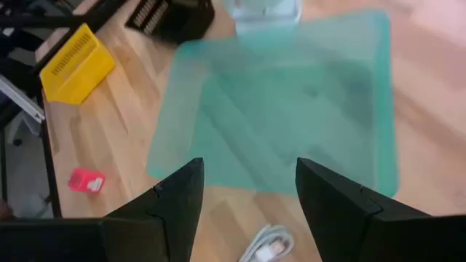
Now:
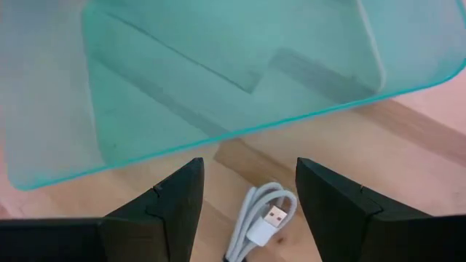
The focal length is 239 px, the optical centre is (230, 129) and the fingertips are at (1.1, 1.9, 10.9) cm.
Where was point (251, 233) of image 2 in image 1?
[259, 251]
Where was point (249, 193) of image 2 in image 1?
[264, 228]
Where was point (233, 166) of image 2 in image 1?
[262, 208]
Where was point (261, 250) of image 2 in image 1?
out of view
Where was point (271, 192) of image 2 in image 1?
[278, 231]
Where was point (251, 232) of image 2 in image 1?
[259, 250]
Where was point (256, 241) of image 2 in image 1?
[261, 258]
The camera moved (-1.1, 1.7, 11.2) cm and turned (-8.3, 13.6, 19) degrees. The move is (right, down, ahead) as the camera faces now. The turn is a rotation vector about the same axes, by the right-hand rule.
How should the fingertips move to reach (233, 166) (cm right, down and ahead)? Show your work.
Match in image 1: (262, 208)
Lens distortion: small
Without the rotation = (262, 208) rotated by (8.3, -13.6, -19) degrees = (223, 166)
Shift in x = 223 − 233 = -10 px
Pixels from centre = 223 − 230 = -7 px
Depth = (focal length × move right − pixels from centre × move ahead) ÷ shift = (239 × (-1.1) − (-7) × 11.2) ÷ (-10) = (-262.9 − (-78.4)) ÷ (-10) = -184.5 ÷ (-10) = 18.4 cm
Right of the camera = (x − centre x) × depth ÷ focal length = (233 − 230) × 18.4 ÷ 239 = 0.2 cm
Down from the camera = (y − centre y) × depth ÷ focal length = (166 − 129) × 18.4 ÷ 239 = 2.8 cm
Offset = (right, down, depth) − fingertips = (0.2, 2.8, 18.4) − (1.1, 1.9, 10.9) = (-0.9, 0.9, 7.5) cm
Would closing now pinch that exact spot? no
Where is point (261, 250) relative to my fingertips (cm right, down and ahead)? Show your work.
Match in image 1: out of view, so can't triangulate
Estimated depth ≈ 17.1 cm
Right of the camera = (x − centre x) × depth ÷ focal length = (261 − 230) × 17.1 ÷ 239 = 2.2 cm
Down from the camera = (y − centre y) × depth ÷ focal length = (250 − 129) × 17.1 ÷ 239 = 8.7 cm
Offset = (right, down, depth) − fingertips = (2.2, 8.7, 17.1) − (1.1, 1.9, 10.9) = (1.1, 6.8, 6.2) cm
Would closing now pinch that exact spot? no
